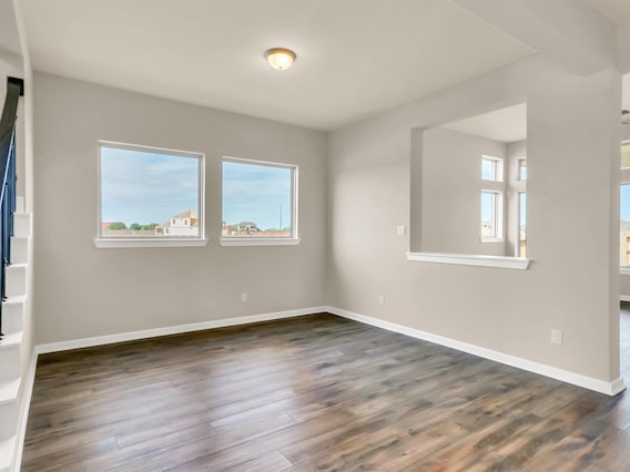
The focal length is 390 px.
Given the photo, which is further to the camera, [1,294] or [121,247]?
[121,247]

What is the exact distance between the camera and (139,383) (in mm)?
3204

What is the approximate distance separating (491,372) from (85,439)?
3.08 m

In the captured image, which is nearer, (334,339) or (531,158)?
(531,158)

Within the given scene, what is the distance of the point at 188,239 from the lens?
4.75 metres

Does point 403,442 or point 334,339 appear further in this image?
point 334,339

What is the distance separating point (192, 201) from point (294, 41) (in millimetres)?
2469

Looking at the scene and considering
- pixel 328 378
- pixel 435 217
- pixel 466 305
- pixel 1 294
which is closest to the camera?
pixel 1 294

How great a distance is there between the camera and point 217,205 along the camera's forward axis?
4.98m

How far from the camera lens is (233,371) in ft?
11.3

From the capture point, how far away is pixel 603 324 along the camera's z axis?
2889mm

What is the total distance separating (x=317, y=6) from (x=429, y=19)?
823mm

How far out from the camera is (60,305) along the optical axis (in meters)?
4.03

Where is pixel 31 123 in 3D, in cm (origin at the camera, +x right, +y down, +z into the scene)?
(-259, -103, 365)

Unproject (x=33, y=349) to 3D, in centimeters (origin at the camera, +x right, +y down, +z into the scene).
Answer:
(-263, 107, 373)

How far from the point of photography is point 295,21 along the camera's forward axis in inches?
113

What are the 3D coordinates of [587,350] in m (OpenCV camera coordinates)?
(2.16, 0.91, 2.98)

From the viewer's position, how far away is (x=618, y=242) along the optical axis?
295 centimetres

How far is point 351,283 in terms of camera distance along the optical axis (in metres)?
5.49

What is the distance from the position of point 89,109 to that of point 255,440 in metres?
3.73

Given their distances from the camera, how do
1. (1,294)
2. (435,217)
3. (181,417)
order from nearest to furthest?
(1,294)
(181,417)
(435,217)

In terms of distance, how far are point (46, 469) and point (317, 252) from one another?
13.8 feet

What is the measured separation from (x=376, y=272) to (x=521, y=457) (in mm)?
3080
